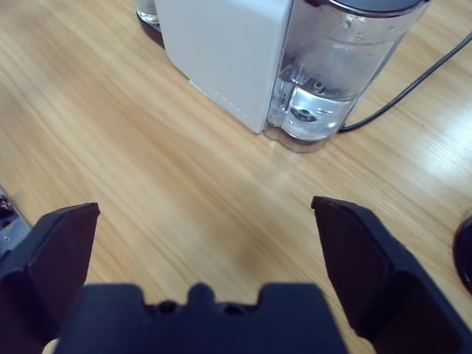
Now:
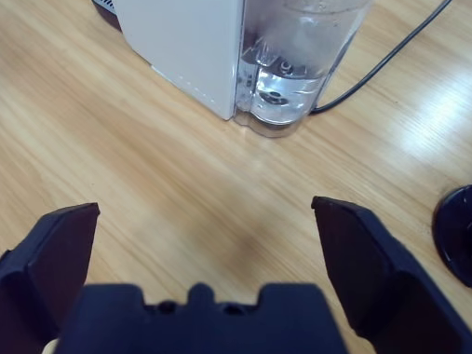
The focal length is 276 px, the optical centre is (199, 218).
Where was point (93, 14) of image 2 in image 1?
[138, 30]
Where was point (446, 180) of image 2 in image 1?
[469, 203]
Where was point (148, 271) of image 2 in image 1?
[176, 270]
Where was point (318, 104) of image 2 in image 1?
[347, 124]
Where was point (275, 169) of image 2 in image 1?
[301, 182]
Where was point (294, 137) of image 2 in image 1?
[321, 153]
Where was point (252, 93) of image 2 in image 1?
[285, 110]
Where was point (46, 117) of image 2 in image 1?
[89, 122]
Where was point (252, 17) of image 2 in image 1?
[293, 43]
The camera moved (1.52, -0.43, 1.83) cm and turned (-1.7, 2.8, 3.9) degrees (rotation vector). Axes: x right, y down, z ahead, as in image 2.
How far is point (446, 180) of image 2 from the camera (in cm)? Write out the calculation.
Same point in image 1: (469, 203)
Lens distortion: too large to triangulate
Depth by eye ≈ 28.5 cm
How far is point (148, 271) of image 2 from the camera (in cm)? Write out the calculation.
Same point in image 1: (176, 270)
Lens distortion: small
With the camera's turn undone = (176, 270) rotated by (1.7, -2.8, -3.9) degrees = (166, 264)
Shift in x = 166 − 148 = 18 px
Pixels from centre = 166 − 199 = -33 px
Depth = (focal length × move right − pixels from centre × move ahead) / shift = (276 × 1.52 − (-33) × 1.83) / 18 = (419.52 − (-60.39)) / 18 = 479.91 / 18 = 26.7 cm
